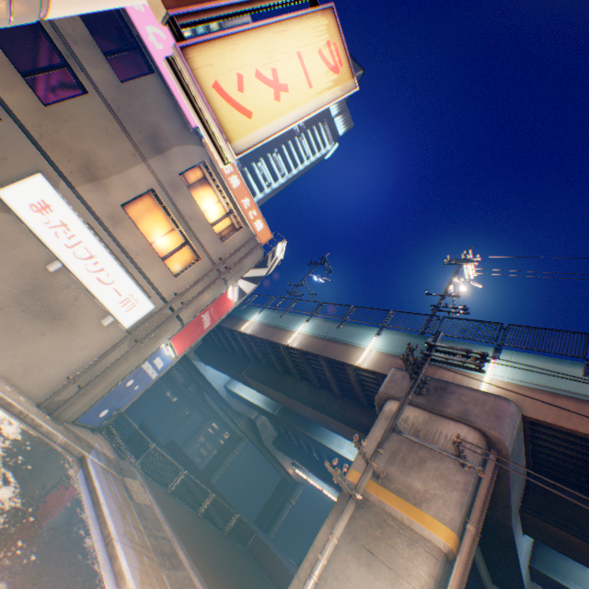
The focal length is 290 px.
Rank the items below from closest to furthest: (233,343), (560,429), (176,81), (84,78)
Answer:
(176,81)
(560,429)
(84,78)
(233,343)

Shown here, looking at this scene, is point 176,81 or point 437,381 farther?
point 437,381

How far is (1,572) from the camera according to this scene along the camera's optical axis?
430 cm

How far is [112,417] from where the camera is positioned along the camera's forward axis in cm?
1429

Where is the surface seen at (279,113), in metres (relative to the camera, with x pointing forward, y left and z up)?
(4.47, 0.23, 2.74)

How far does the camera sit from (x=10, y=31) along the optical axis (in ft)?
33.2

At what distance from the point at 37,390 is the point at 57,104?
33.7ft

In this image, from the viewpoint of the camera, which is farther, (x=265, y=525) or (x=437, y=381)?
(x=265, y=525)

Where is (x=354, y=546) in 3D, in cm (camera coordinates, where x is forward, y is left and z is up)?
(791, -162, -676)

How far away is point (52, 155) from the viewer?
10.5 m

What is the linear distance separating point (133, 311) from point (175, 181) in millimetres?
6083

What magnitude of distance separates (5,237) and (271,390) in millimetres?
16021

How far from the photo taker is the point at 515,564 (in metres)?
11.3

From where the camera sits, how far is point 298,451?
34.3 metres

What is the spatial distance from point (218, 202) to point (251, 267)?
3937mm

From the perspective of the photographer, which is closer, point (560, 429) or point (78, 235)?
point (560, 429)

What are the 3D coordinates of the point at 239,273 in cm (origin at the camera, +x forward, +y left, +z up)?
(1619, 301, 114)

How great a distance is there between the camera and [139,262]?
12.6 meters

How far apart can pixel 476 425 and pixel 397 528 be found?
3694mm

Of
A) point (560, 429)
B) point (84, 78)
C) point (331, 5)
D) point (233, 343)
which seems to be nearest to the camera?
point (331, 5)

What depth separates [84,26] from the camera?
35.6 ft

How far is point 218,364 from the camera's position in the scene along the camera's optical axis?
2650cm

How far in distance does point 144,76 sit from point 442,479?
18.2 m
